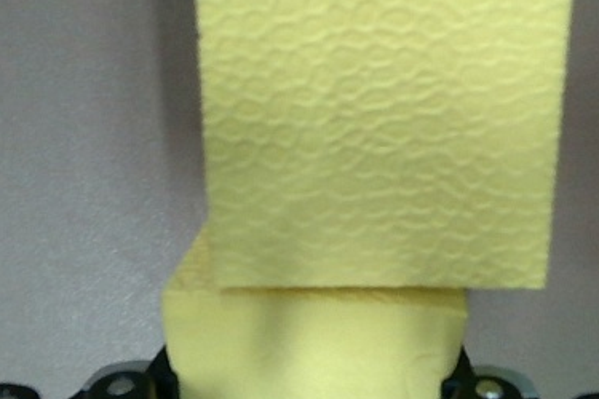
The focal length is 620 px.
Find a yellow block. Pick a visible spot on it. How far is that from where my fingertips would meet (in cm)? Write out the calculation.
Where the fingertips would meet: pixel (320, 352), depth ≈ 16.4 cm
Yellow block: pixel (384, 75), depth ≈ 10.1 cm
Forward = object depth − fingertip depth = 10.1 − 16.4 = -6.3 cm
Right of the fingertips ≈ 1.4 cm
Down from the fingertips ≈ -6.9 cm
Distance = √(forward² + right² + down²) = √((-6.3)² + 1.4² + (-6.9)²) = 9.4 cm
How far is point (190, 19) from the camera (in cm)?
15.8
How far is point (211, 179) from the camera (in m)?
0.104
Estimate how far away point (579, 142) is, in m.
0.173
